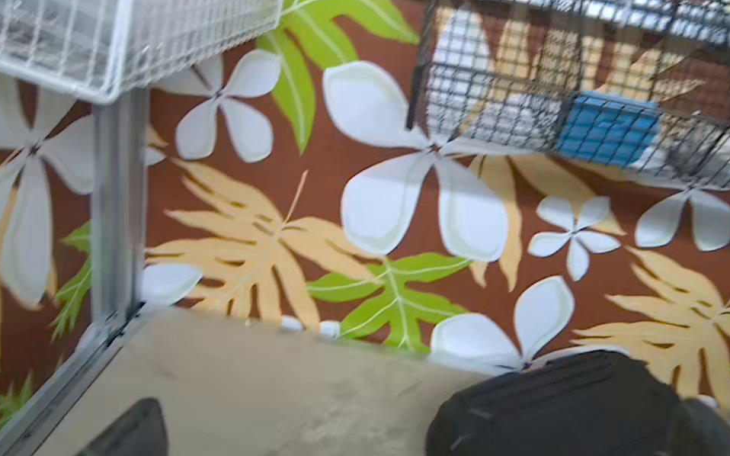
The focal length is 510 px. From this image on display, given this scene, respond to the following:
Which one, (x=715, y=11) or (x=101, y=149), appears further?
(x=101, y=149)

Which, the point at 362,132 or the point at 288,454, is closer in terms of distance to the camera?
the point at 288,454

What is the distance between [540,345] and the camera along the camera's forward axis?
24.10 inches

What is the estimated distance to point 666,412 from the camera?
46.3cm

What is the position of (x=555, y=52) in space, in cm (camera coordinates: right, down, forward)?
(18.5, -15.9, 46.4)

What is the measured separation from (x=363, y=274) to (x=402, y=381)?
11.5 centimetres

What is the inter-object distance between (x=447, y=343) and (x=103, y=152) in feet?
1.378

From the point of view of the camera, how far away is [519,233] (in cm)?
55.6

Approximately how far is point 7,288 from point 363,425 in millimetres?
322

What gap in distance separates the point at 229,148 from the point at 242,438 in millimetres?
259

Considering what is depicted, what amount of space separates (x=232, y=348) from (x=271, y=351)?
40 millimetres

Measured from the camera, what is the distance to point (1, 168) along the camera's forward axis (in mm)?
426

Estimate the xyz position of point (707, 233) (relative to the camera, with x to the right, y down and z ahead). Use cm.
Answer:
(37.1, 0.6, 52.6)

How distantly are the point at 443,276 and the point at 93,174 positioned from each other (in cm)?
37.9

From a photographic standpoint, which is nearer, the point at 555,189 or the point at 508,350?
the point at 555,189

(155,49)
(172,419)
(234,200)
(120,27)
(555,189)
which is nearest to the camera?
(120,27)

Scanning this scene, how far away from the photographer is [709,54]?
44.4 cm

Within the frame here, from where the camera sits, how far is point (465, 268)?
0.583 m

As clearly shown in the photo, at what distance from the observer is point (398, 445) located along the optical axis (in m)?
0.492

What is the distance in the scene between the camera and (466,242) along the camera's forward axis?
56.9 cm

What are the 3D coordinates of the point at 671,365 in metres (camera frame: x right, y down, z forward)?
(0.363, 0.150, 0.601)

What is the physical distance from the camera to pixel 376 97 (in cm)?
51.1

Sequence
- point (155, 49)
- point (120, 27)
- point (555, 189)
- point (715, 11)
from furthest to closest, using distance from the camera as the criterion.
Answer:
point (555, 189)
point (715, 11)
point (155, 49)
point (120, 27)
